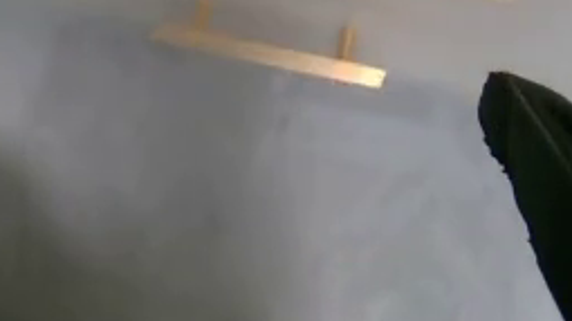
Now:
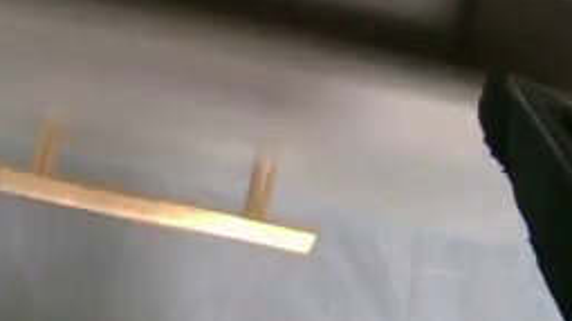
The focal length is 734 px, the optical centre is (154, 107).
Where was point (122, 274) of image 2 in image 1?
[243, 212]
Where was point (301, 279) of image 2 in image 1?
[451, 225]
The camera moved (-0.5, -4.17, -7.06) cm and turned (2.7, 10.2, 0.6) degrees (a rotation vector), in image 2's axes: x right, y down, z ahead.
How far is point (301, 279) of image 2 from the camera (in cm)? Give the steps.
In image 1: (451, 225)
Lens distortion: small
Without the rotation = (451, 225) rotated by (-2.7, -10.2, -0.6) degrees = (311, 251)
Parallax in y = 251 - 279 = -28 px
Pixels from centre = 251 - 107 = 144 px
Depth = (focal length * move down - pixels from centre * move ahead) / parallax = (734 * (-4.17) - 144 * (-7.06)) / (-28) = (-3060.78 - (-1016.64)) / (-28) = -2044.14 / (-28) = 73.0 cm
